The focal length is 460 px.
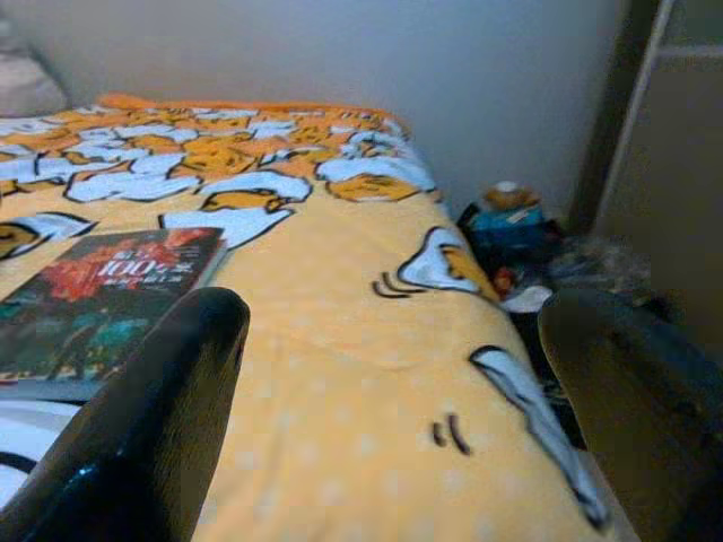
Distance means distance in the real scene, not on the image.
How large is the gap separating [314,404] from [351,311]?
95 mm

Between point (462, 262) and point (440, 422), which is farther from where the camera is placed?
point (462, 262)

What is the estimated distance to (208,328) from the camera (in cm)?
8.1

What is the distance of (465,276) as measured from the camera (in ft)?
1.407

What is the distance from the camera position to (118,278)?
35.9 centimetres

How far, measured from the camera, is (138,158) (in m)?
0.751

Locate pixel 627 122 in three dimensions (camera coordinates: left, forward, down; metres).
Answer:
(-0.671, 1.151, -0.365)

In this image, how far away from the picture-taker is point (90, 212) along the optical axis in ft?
1.671

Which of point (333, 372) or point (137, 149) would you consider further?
point (137, 149)

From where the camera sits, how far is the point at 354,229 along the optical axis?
47.9 cm

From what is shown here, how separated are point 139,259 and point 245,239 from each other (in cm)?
9.4

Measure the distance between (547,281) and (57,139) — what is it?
1040mm

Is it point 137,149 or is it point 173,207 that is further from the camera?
point 137,149

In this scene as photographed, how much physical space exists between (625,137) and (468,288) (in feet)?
3.329

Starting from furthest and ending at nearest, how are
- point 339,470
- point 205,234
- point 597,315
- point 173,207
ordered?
1. point 173,207
2. point 205,234
3. point 339,470
4. point 597,315

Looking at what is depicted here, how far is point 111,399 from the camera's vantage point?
2.39 inches

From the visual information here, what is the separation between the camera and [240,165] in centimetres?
72.7

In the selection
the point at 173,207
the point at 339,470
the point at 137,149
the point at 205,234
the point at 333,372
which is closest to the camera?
the point at 339,470

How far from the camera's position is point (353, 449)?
9.40 inches

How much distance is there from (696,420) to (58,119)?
1317mm

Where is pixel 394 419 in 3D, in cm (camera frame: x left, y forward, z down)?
(-1.9, 25.6, 8.5)

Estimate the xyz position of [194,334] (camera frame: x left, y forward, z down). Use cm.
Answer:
(2.8, 7.7, 1.1)

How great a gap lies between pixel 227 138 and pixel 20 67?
691mm
